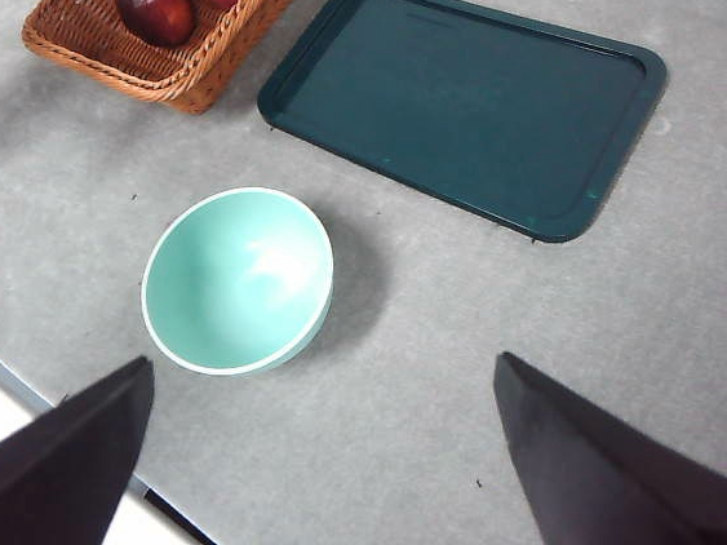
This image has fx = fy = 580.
> Picture-wise, does getting the bowl at (238,280) to the dark teal tray at (508,115) require moving it down or up?
up
> In relation to the bowl at (238,280), is the dark teal tray at (508,115) right or left in the image?
right
